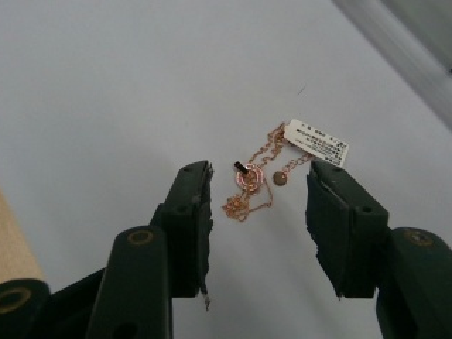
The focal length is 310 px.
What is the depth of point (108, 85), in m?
0.161
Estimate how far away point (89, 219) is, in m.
0.148
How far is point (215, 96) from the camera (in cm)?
15.6
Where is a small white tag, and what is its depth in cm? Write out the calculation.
Pixel: (305, 137)
Edge pixels: (286, 128), (345, 156)
Size in pixels = √((345 − 286)² + (156 − 128)²) = 65 px
True size ≈ 3.1 cm
Depth = focal length × true size / size in pixels = 310 × 3.1 / 65 = 14.8 cm
